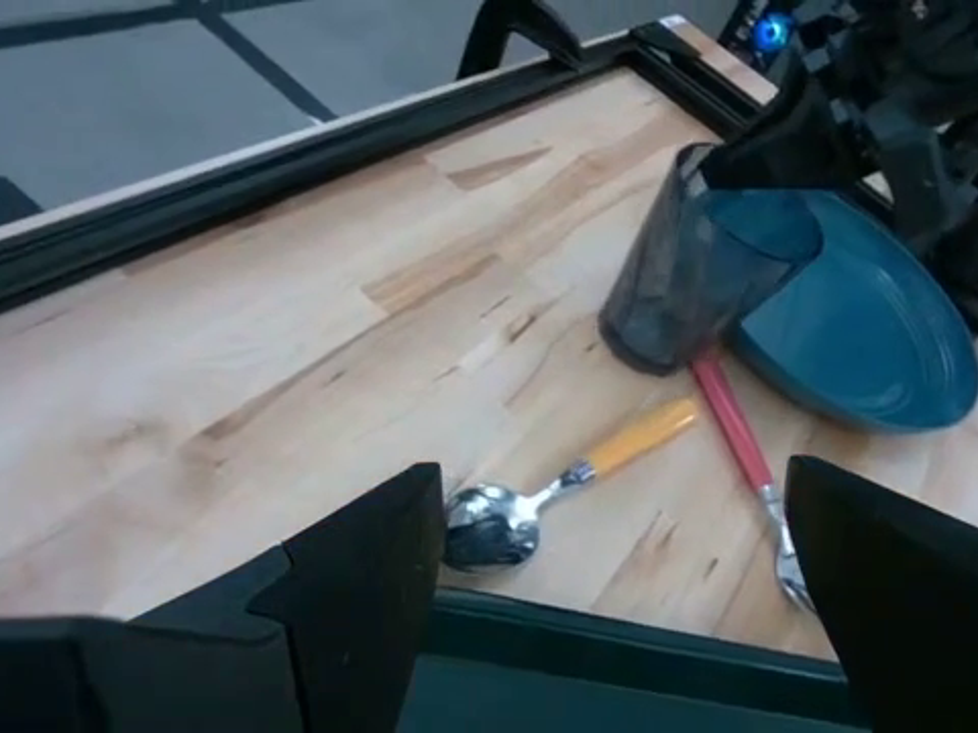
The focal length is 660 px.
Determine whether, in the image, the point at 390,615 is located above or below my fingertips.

below

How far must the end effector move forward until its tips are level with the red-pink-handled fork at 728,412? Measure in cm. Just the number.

27.3

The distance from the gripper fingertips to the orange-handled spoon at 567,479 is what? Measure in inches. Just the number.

8.8

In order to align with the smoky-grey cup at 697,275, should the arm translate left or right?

right

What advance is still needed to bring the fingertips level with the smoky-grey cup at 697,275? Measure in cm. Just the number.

24.3

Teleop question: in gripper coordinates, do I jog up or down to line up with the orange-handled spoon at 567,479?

down

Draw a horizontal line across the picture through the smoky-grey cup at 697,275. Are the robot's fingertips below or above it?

below

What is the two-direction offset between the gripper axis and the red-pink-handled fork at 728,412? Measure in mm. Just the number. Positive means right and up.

96, -104

